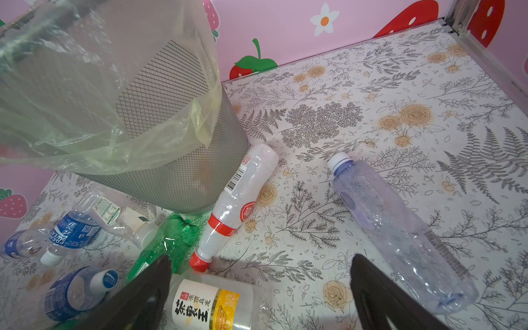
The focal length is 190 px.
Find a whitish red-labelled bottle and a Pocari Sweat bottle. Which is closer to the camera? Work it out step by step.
Whitish red-labelled bottle: at (233, 206), depth: about 27.9 cm
Pocari Sweat bottle: at (435, 277), depth: about 19.3 cm
Compare the depths: 19.3 < 27.9
Answer: Pocari Sweat bottle
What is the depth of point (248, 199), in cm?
28.6
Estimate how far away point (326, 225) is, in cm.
27.0
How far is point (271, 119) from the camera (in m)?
0.41
